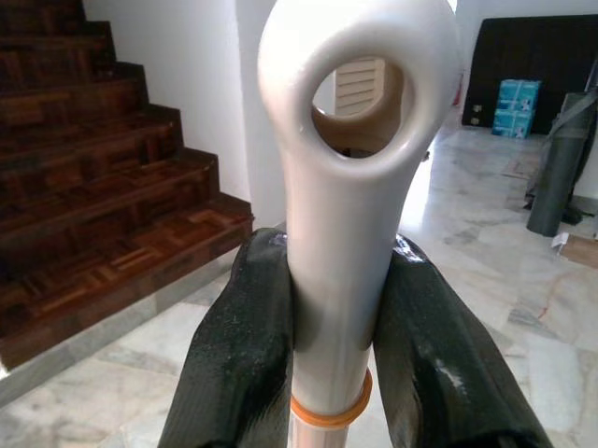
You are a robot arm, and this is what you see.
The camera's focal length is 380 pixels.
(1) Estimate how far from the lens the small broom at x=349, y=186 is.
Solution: Around 60 mm
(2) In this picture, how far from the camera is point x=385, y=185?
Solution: Around 61 mm
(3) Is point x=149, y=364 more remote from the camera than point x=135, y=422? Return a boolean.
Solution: True
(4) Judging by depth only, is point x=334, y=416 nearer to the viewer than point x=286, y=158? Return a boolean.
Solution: False
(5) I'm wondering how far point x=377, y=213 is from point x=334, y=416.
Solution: Around 67 mm
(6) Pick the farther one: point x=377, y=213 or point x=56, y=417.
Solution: Point x=56, y=417
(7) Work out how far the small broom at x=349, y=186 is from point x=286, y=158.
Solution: Around 12 mm
